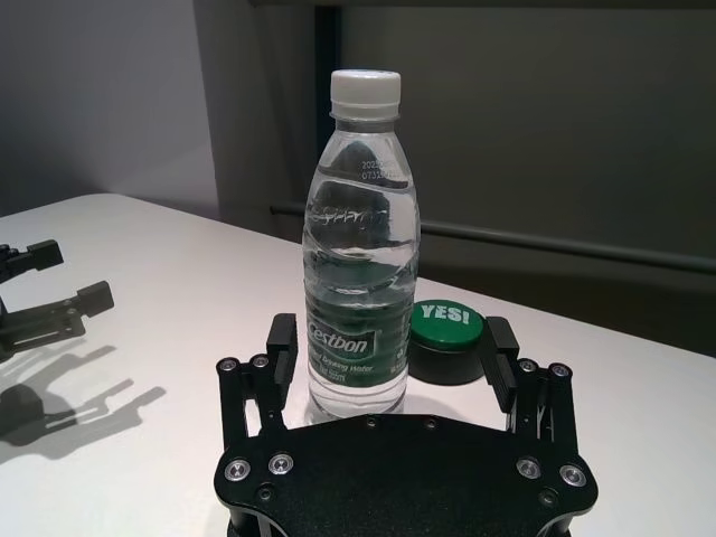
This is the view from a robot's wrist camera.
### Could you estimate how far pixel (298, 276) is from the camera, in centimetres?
51.1

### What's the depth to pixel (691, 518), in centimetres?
26.2

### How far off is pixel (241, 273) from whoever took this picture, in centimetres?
51.3

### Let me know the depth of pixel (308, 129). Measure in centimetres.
96.2

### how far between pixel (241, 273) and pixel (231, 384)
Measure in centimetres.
38.8

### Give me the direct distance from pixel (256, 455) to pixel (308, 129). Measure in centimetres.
93.3

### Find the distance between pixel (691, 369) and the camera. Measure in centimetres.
38.3

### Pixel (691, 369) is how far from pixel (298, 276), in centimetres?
39.3

